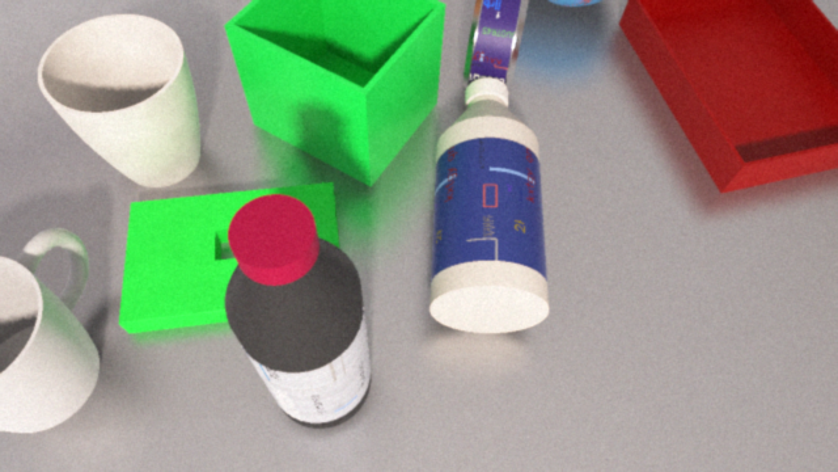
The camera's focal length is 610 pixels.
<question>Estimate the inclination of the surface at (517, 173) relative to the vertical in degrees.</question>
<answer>approximately 66°</answer>
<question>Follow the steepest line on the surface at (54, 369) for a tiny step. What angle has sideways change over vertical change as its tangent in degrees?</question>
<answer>approximately 2°</answer>
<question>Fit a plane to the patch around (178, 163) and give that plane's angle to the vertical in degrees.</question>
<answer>approximately 13°</answer>
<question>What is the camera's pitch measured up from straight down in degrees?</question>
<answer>approximately 30°</answer>
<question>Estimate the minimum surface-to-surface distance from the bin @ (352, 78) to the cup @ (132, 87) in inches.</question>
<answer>approximately 1.1 inches</answer>
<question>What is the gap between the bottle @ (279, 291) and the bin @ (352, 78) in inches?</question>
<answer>approximately 4.4 inches</answer>
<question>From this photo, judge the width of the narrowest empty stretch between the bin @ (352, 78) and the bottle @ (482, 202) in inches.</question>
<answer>approximately 1.0 inches</answer>
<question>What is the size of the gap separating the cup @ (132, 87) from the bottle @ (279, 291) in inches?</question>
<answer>approximately 5.3 inches</answer>
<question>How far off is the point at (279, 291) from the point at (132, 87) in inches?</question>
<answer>approximately 10.8 inches</answer>
